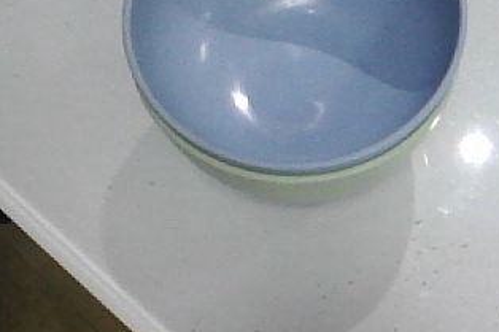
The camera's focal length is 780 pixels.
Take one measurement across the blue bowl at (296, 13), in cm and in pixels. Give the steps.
True span ~ 13.2 cm
Edge pixels: (124, 30), (463, 30)
Apparent span = 463 - 124 = 339 px
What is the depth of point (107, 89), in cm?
38.0
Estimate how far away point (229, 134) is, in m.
0.35
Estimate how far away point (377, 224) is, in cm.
35.2
